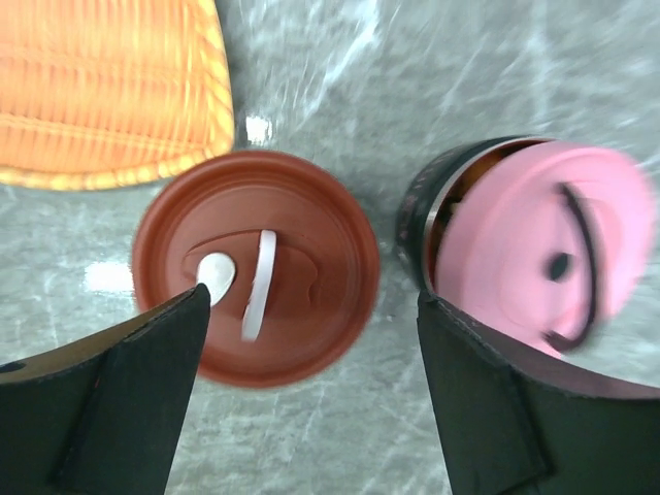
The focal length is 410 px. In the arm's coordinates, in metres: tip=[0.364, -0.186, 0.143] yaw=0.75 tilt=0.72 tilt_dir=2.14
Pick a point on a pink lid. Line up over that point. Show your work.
Pink lid: at (536, 248)
Where the gripper would land: (303, 272)
Error right in the image ≈ 0.116 m
Error up in the image ≈ 0.010 m
Image right, in the arm's axes = (cos(yaw), sin(yaw)) = (cos(0.75), sin(0.75)) = (0.732, 0.682)
Image up, in the arm's axes = (-sin(yaw), cos(yaw)) = (-0.682, 0.732)
Move = error right * image right + error up * image up = 0.116 * (0.732, 0.682) + 0.010 * (-0.682, 0.732) = (0.078, 0.086) m
Goal = tip + move = (0.364, -0.186) + (0.078, 0.086) = (0.442, -0.100) m
Distance to move = sqrt(0.078^2 + 0.086^2) = 0.116 m
Lined up before the move (within 0.02 m)? 0.116 >= 0.02, so no
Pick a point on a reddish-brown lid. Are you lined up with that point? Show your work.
Reddish-brown lid: at (309, 217)
Where the gripper would land: (303, 272)
Error right in the image ≈ 0.003 m
Error up in the image ≈ 0.026 m
Image right, in the arm's axes = (cos(yaw), sin(yaw)) = (cos(0.75), sin(0.75)) = (0.732, 0.682)
Image up, in the arm's axes = (-sin(yaw), cos(yaw)) = (-0.682, 0.732)
Move = error right * image right + error up * image up = 0.003 * (0.732, 0.682) + 0.026 * (-0.682, 0.732) = (-0.016, 0.021) m
Goal = tip + move = (0.364, -0.186) + (-0.016, 0.021) = (0.348, -0.165) m
Distance to move = sqrt((-0.016)^2 + 0.021^2) = 0.026 m
Lined up (within 0.02 m)? 0.026 >= 0.02, so no
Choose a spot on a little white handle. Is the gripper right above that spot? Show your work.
Little white handle: at (258, 284)
Where the gripper would land: (303, 272)
Error right in the image ≈ -0.021 m
Error up in the image ≈ 0.000 m
Image right, in the arm's axes = (cos(yaw), sin(yaw)) = (cos(0.75), sin(0.75)) = (0.732, 0.682)
Image up, in the arm's axes = (-sin(yaw), cos(yaw)) = (-0.682, 0.732)
Move = error right * image right + error up * image up = -0.021 * (0.732, 0.682) + 0.000 * (-0.682, 0.732) = (-0.015, -0.014) m
Goal = tip + move = (0.364, -0.186) + (-0.015, -0.014) = (0.349, -0.200) m
Distance to move = sqrt((-0.015)^2 + (-0.014)^2) = 0.021 m
Lined up (within 0.02 m)? 0.021 >= 0.02, so no
